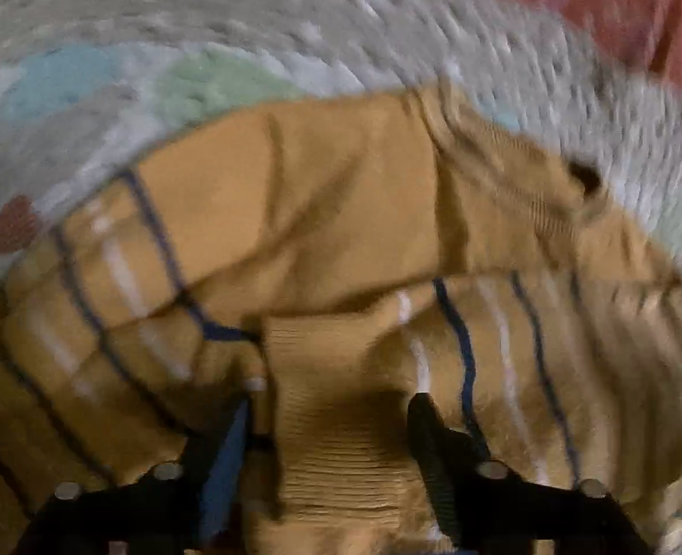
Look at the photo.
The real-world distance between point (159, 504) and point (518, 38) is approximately 286 mm.
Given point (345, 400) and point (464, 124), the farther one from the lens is point (464, 124).
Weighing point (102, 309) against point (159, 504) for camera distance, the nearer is point (159, 504).
